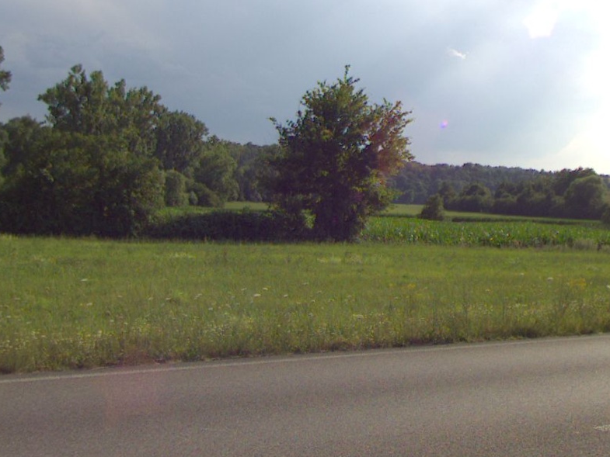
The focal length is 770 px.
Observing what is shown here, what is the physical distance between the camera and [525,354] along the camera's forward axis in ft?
30.1

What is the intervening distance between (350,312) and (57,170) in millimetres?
30156

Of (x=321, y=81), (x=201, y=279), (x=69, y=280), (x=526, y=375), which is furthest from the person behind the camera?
(x=321, y=81)

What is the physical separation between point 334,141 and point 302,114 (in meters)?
2.50

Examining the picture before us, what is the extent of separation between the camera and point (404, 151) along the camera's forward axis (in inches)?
1663

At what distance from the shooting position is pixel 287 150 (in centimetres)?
4164

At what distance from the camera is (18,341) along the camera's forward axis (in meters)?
8.06

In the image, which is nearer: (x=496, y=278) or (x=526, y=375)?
(x=526, y=375)

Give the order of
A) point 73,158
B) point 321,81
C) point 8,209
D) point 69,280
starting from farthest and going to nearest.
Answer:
1. point 321,81
2. point 73,158
3. point 8,209
4. point 69,280

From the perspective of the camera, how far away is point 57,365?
7.81 metres

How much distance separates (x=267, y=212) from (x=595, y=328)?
30.2m

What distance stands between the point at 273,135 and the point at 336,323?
3355 cm

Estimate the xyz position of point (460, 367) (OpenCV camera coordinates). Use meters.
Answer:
(1.69, 1.46, 8.30)

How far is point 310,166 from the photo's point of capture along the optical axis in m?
45.4

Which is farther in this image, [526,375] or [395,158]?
[395,158]

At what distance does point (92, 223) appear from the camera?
3822cm

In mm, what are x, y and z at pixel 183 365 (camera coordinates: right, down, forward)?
(-1295, 1407, 8120)

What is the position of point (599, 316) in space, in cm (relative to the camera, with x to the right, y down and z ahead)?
(497, 144, 1288)

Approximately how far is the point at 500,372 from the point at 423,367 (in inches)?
31.7

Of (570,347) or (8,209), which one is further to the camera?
(8,209)

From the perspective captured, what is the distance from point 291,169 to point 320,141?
2.14 m

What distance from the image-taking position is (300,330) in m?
10.0

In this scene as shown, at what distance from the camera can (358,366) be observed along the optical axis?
8083 millimetres
